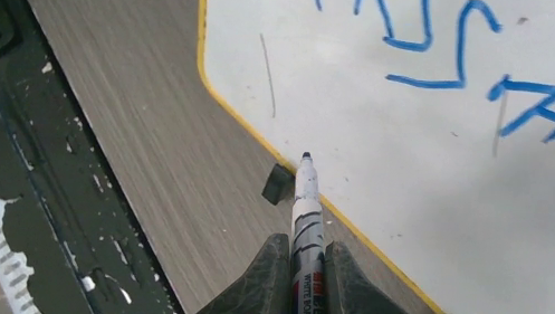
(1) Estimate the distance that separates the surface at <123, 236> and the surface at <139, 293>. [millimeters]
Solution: 45mm
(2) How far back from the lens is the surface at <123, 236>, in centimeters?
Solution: 37.8cm
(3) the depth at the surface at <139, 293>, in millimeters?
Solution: 368mm
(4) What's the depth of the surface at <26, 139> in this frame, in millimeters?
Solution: 412mm
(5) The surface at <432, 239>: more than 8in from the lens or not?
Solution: yes
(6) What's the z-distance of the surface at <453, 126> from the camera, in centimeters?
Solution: 20.8cm
